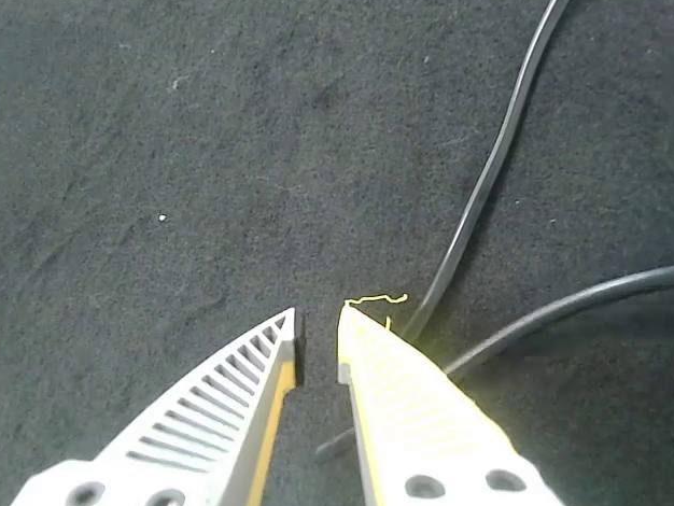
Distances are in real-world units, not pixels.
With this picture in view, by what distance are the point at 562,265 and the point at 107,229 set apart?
0.15 meters

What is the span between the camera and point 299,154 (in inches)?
6.38

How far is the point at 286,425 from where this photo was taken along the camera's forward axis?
0.480 ft

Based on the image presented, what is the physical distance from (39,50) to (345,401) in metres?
0.18

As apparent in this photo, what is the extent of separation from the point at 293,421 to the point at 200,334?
4.1cm

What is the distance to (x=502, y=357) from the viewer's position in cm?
13.7

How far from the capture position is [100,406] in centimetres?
16.1

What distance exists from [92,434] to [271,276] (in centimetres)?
7.9

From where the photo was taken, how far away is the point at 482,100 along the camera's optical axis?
151mm

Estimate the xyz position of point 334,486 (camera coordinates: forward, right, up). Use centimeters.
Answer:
(14.0, -0.1, -6.6)

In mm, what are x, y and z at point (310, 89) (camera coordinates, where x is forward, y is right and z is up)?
(165, -9, 55)

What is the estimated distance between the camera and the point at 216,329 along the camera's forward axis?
0.515 feet

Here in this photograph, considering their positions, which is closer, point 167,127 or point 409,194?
point 409,194

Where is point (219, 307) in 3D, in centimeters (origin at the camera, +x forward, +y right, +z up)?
(15.8, -3.8, -1.8)

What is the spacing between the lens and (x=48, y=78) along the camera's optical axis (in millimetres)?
193

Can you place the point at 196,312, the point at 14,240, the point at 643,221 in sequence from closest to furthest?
the point at 643,221, the point at 196,312, the point at 14,240

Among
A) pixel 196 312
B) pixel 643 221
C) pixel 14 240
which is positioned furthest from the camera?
pixel 14 240

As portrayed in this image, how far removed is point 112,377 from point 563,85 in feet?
0.55

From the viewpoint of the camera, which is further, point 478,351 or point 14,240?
point 14,240

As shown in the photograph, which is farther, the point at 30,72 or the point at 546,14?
the point at 30,72

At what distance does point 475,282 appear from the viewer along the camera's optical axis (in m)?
0.14

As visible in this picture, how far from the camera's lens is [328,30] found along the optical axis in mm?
168

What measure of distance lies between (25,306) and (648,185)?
0.20 metres
